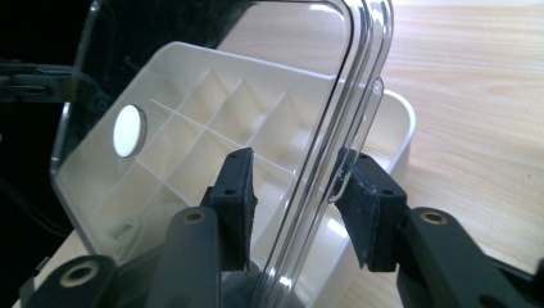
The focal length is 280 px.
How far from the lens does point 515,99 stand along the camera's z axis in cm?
20.9

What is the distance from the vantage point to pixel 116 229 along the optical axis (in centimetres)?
21.1

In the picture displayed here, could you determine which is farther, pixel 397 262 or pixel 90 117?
pixel 90 117

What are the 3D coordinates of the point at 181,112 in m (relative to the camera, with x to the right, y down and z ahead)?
(-0.096, -0.045, 0.300)

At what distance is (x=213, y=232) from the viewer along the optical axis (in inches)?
2.48

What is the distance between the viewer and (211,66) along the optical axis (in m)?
0.298

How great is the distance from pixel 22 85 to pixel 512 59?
1.342 ft

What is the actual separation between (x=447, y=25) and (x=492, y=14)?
3.4 centimetres

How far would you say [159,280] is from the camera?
50mm

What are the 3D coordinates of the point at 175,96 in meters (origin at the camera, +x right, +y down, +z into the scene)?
(-0.114, -0.068, 0.331)

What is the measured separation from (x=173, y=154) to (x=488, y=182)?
0.909 feet

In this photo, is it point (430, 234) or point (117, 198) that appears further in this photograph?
point (117, 198)

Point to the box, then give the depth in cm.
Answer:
(399, 128), 18.1 cm

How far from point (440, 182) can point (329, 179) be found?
0.501 feet

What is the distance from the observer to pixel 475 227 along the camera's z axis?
18.0 centimetres

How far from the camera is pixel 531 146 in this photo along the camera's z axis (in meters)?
0.189

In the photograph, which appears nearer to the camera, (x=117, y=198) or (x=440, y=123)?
(x=440, y=123)

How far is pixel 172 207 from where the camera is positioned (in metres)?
0.239
